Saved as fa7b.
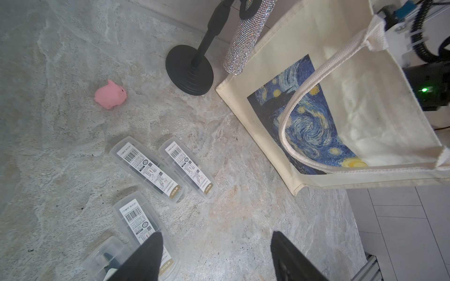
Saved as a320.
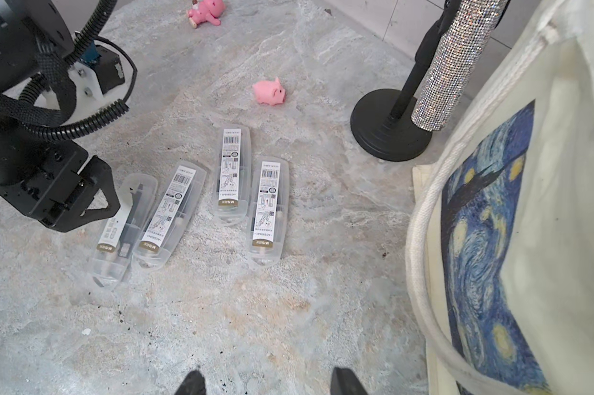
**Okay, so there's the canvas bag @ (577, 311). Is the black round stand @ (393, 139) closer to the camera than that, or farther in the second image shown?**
farther

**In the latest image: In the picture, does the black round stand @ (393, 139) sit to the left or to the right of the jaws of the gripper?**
right

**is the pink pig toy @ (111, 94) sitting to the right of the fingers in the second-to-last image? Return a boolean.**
False

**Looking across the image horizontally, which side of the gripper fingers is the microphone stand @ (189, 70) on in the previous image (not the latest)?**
left

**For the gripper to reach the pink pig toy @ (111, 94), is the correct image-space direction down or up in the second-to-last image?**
up

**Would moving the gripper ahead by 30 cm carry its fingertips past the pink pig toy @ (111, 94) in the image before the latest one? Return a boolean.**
True

